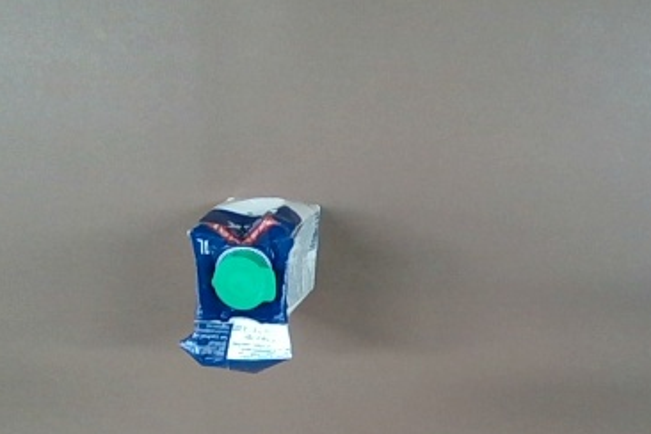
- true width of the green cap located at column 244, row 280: 3.4 cm.
